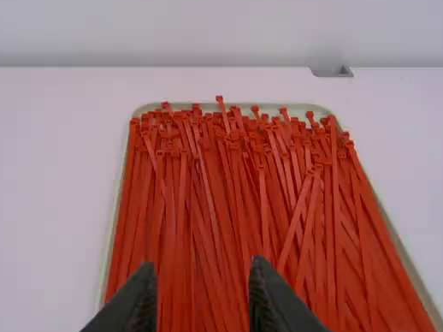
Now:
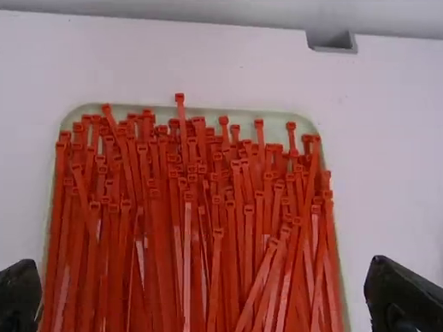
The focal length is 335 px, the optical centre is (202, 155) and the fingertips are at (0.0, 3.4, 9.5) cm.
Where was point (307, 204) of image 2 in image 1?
[333, 153]
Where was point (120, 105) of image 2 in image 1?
[174, 104]
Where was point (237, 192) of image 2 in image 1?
[272, 144]
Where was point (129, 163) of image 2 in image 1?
[185, 132]
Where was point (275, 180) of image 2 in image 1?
[303, 140]
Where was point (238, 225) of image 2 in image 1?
[277, 165]
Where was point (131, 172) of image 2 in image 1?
[186, 137]
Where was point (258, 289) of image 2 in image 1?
[303, 205]
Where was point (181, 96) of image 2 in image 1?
[220, 97]
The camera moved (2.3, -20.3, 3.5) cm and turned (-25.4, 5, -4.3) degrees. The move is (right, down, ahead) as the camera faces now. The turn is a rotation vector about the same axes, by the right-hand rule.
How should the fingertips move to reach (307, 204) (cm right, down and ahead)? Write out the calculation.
Same point in image 1: (333, 153)
Lens distortion: small
Without the rotation = (333, 153) rotated by (25.4, -5, 4.3) degrees = (317, 6)
Parallax in y = 6 − 204 = -198 px
Pixels from centre = 6 − 155 = -149 px
Depth = (focal length × move down − pixels from centre × move ahead) / parallax = (335 × (-20.3) − (-149) × 3.5) / (-198) = (-6800.5 − (-521.5)) / (-198) = -6279 / (-198) = 31.7 cm
Right of the camera = (x − centre x) × depth / focal length = (307 − 202) × 31.7 / 335 = 9.9 cm
Down from the camera = (y − centre y) × depth / focal length = (204 − 155) × 31.7 / 335 = 4.6 cm
From the fingertips = (right, down, depth) − fingertips = (9.9, 4.6, 31.7) − (0.0, 3.4, 9.5) = (9.9, 1.2, 22.2) cm
Would closing now pinch that exact spot? no
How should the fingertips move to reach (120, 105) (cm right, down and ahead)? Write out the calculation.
Same point in image 1: (174, 104)
Lens distortion: small
Without the rotation = (174, 104) rotated by (25.4, -5, 4.3) degrees = (146, -77)
Parallax in y = -77 − 105 = -182 px
Pixels from centre = -77 − 155 = -232 px
Depth = (focal length × move down − pixels from centre × move ahead) / parallax = (335 × (-20.3) − (-232) × 3.5) / (-182) = (-6800.5 − (-812)) / (-182) = -5988.5 / (-182) = 32.9 cm
Right of the camera = (x − centre x) × depth / focal length = (120 − 202) × 32.9 / 335 = -8.1 cm
Down from the camera = (y − centre y) × depth / focal length = (105 − 155) × 32.9 / 335 = -4.9 cm
From the fingertips = (right, down, depth) − fingertips = (-8.1, -4.9, 32.9) − (0.0, 3.4, 9.5) = (-8.1, -8.3, 23.4) cm
Would closing now pinch that exact spot? no
